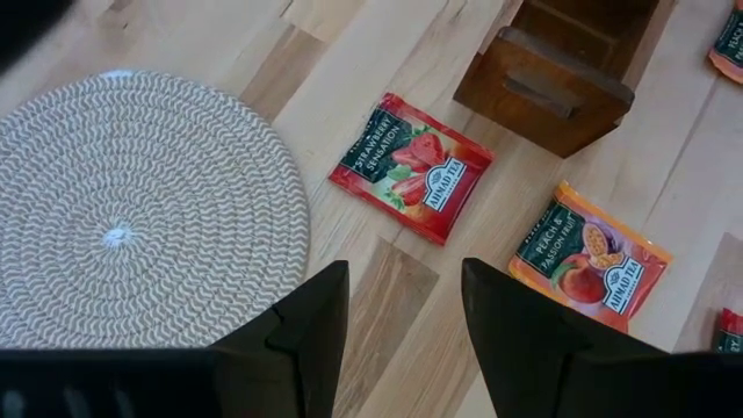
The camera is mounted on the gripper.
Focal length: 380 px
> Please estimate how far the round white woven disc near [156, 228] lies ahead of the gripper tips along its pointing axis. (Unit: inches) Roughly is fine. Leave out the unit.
4
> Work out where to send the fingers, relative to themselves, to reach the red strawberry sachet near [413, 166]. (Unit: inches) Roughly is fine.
0 to the right, 0 up and 5 forward
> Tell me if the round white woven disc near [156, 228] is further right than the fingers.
no
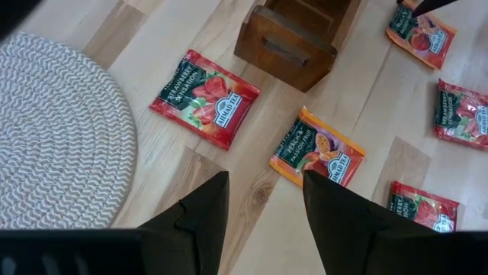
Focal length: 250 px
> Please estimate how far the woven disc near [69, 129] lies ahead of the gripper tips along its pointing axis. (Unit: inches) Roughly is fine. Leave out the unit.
3
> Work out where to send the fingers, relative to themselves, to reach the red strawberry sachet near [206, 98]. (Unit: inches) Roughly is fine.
2 to the left, 1 up and 5 forward
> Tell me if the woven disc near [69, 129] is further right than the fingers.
no
